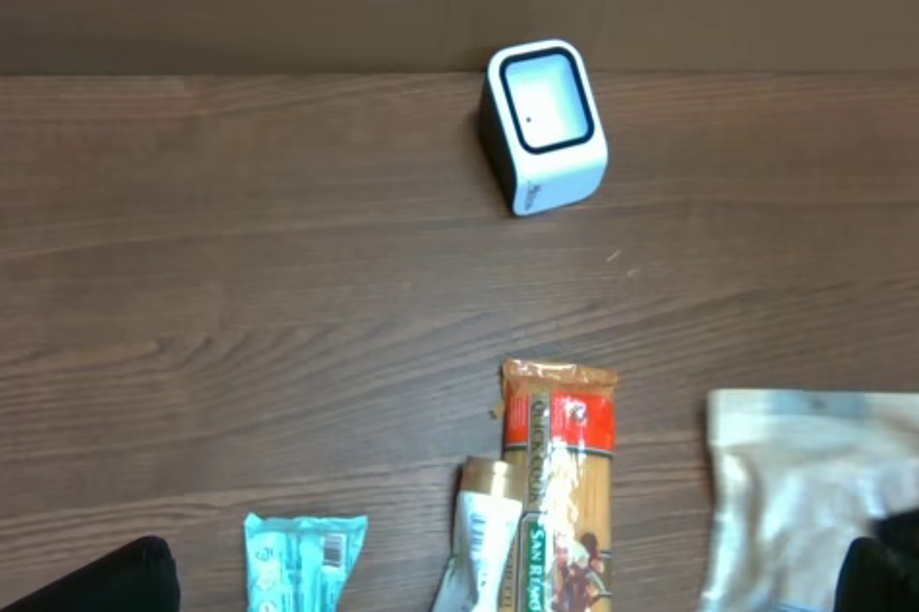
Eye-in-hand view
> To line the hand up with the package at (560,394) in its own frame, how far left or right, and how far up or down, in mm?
Shift 51 millimeters right and 181 millimeters down.
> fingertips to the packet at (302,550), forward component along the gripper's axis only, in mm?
256 millimeters forward.
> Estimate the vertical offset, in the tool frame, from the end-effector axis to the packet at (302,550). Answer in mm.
Go 242 millimeters down.
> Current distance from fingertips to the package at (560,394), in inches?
Looks like 16.3 inches.
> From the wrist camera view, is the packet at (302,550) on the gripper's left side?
yes
